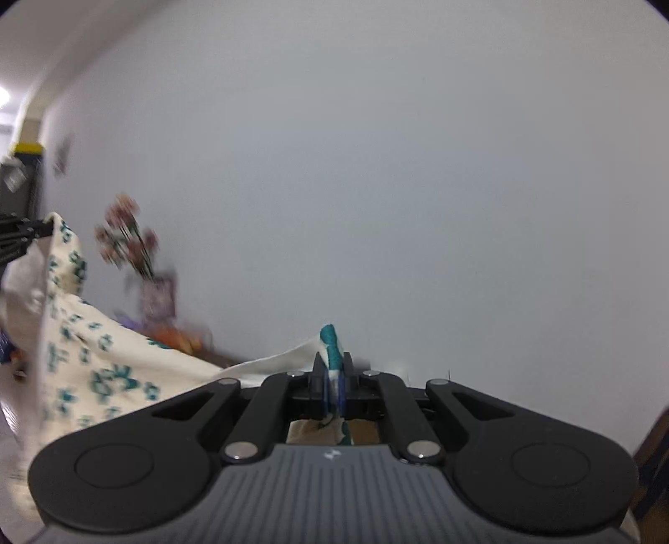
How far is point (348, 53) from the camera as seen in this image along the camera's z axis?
30.09 inches

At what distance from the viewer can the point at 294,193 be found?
2.913 ft

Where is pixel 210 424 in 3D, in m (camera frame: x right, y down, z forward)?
(-0.029, 0.033, 0.064)

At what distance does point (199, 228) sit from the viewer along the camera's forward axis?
1.046 m

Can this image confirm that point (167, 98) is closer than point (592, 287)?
No

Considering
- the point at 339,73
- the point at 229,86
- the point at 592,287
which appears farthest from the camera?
the point at 229,86

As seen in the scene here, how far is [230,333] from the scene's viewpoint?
3.443 feet

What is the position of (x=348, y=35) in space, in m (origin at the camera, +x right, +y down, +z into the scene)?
(0.044, -0.779, 0.754)

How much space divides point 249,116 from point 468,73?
701 millimetres

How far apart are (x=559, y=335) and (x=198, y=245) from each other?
3.895 feet

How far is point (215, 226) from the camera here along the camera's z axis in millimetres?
1017

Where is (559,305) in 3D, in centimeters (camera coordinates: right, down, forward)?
(57.7, 5.6, 64.9)

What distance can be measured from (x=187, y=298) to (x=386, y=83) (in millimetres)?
1014

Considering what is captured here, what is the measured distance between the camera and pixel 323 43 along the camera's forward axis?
2.583 ft

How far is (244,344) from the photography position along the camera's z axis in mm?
1032

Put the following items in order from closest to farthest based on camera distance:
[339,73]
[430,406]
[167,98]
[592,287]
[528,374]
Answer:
[430,406]
[592,287]
[528,374]
[339,73]
[167,98]

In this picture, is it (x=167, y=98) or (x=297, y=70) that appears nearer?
(x=297, y=70)

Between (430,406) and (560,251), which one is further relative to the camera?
(560,251)

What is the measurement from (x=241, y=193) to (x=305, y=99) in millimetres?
367

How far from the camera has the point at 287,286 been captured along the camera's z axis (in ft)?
3.072

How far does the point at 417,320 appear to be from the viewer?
2.635 feet

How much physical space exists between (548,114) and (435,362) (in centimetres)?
74.8

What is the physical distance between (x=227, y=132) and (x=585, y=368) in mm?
1346
